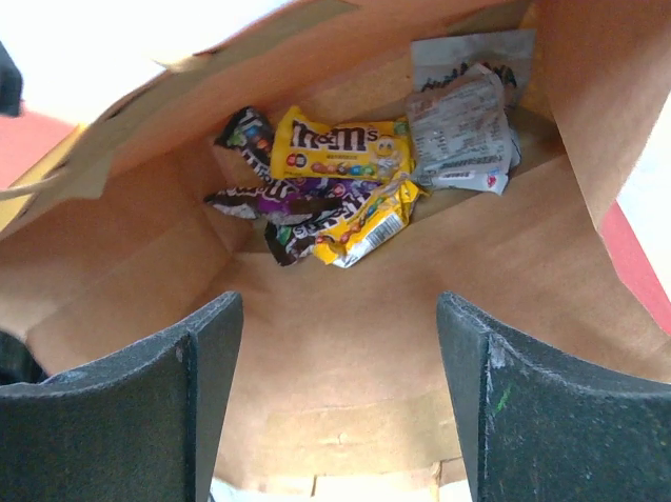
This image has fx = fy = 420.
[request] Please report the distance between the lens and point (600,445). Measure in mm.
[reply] roughly 56 millimetres
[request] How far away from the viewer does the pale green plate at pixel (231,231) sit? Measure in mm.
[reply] no pale green plate visible
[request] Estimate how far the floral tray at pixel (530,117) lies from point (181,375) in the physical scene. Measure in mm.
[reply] floral tray not visible
